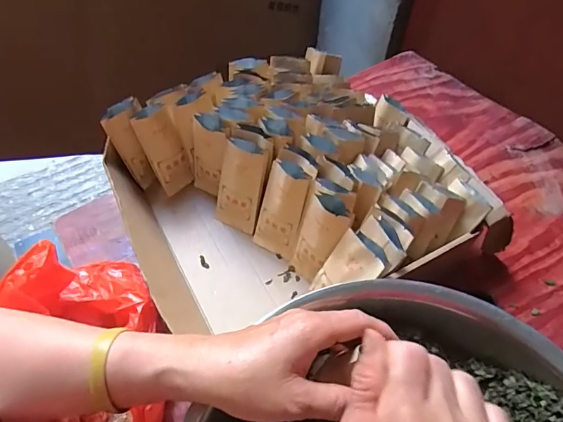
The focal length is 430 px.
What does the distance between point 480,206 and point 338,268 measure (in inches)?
6.13

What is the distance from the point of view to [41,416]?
31.4 cm

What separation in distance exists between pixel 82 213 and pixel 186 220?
129 millimetres

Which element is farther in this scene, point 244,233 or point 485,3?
point 485,3

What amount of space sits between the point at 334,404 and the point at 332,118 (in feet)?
1.04

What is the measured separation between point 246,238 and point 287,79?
0.656 feet

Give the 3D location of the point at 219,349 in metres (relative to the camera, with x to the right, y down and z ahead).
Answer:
(-0.042, 0.094, 0.292)

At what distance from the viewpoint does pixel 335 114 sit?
49.8 cm

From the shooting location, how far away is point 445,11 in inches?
31.34

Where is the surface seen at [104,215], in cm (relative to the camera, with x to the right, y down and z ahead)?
(-21.4, 0.6, 52.1)

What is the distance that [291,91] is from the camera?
51.3 cm

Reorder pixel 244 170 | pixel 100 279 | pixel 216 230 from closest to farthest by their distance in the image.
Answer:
pixel 100 279, pixel 244 170, pixel 216 230

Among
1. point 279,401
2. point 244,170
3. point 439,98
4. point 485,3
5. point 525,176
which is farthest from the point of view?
point 485,3

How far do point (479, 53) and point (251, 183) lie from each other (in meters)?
0.59

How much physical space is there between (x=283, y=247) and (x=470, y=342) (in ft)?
0.70

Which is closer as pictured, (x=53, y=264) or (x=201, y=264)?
(x=53, y=264)

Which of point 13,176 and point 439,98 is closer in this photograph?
point 439,98

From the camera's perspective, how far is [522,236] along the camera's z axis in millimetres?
523

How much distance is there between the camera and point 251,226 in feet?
1.67

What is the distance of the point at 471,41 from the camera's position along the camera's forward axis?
2.646ft

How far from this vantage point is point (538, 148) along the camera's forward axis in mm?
601

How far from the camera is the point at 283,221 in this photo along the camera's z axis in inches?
18.60

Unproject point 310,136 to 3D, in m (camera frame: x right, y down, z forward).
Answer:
(0.032, -0.082, 0.475)
